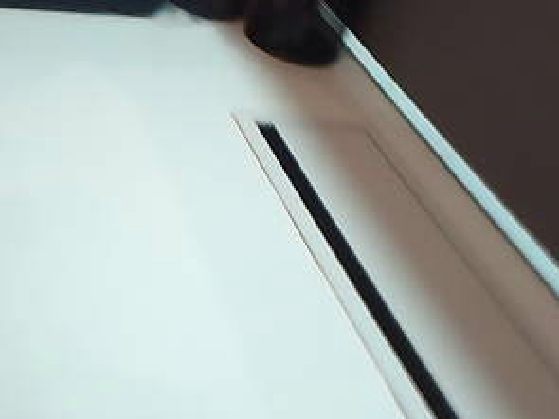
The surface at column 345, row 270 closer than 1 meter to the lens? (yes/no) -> Yes.
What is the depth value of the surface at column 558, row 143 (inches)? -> ~20.9 inches.
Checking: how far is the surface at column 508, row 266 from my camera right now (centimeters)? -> ~55.5 centimeters.
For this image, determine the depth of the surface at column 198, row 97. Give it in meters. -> ~0.609 meters.
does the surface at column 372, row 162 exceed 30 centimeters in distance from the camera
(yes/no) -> Yes.
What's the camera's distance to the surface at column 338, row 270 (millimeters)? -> ~493 millimeters.
